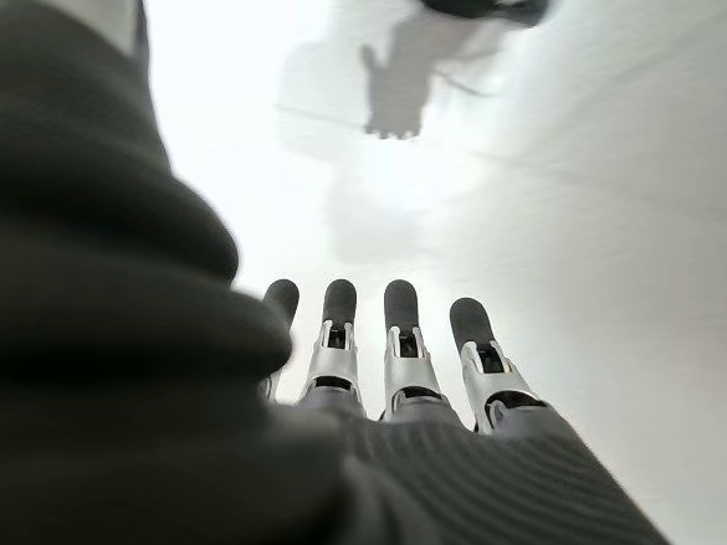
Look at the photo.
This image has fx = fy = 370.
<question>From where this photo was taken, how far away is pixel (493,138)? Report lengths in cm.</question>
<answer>around 53.6 centimeters</answer>
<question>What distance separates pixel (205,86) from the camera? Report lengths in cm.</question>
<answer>around 56.0 centimeters</answer>
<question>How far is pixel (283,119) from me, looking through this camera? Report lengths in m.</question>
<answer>around 0.565 meters</answer>
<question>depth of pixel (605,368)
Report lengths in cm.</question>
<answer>around 61.9 centimeters</answer>
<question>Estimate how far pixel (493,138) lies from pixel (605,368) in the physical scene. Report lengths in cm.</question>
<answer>around 40.6 centimeters</answer>
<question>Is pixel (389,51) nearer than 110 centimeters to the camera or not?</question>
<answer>yes</answer>
